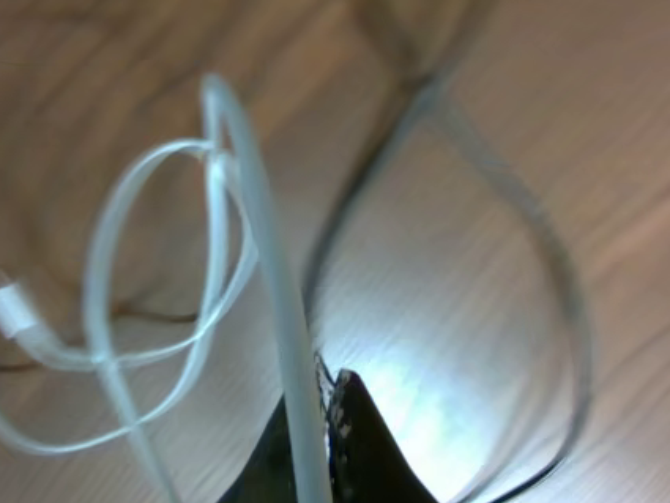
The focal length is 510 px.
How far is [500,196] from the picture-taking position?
24.2 centimetres

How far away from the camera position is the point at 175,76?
0.191 m

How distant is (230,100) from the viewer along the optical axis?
0.653 feet

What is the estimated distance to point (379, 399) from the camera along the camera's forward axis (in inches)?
10.13

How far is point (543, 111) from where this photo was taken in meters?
0.236

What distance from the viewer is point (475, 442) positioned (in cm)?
28.0

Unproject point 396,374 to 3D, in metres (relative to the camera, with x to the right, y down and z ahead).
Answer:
(0.030, 0.060, 0.255)

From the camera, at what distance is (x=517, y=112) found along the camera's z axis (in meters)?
0.232

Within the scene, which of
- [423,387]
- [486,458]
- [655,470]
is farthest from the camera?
[655,470]

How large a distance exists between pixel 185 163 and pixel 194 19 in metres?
0.054

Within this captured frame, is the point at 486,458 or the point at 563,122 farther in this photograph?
the point at 486,458

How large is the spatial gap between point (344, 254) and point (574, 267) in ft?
0.403

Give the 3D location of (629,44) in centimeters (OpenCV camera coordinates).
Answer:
(13.6, -9.5, 23.7)

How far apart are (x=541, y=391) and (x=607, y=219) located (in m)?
0.098

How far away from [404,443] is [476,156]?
15.0cm

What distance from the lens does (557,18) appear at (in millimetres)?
224

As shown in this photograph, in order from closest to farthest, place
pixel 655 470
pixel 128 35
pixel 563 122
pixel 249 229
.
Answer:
1. pixel 128 35
2. pixel 249 229
3. pixel 563 122
4. pixel 655 470

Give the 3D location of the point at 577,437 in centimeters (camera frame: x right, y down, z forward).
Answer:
(13.9, 10.6, 29.9)

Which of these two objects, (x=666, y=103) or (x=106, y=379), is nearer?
(x=106, y=379)

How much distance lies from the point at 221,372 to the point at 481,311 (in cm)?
12.9

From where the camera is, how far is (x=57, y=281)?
0.201m

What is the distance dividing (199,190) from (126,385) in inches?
3.63

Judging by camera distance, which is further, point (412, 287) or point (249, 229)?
point (412, 287)
